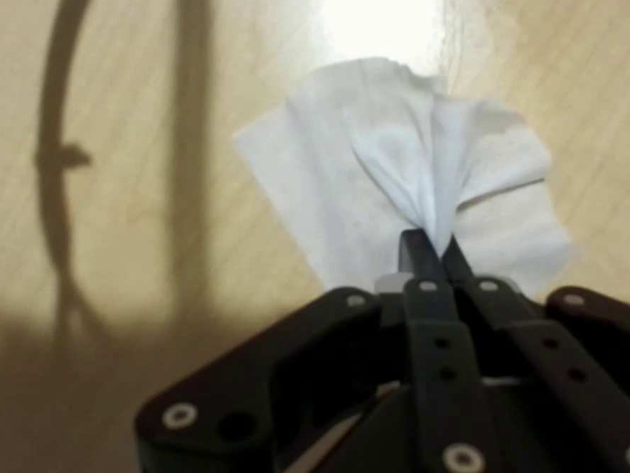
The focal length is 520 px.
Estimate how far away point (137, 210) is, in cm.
18.4
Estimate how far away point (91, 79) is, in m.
0.18
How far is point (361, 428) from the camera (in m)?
0.09
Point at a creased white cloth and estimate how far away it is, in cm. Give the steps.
Location: (380, 157)
Endpoints: (251, 171), (543, 178)
Size in the image = √((543 - 251)² + (178 - 171)²) = 292 px
True size ≈ 9.5 cm
Distance from the camera = focal length × true size / size in the image = 520 × 9.5 / 292 = 16.9 cm
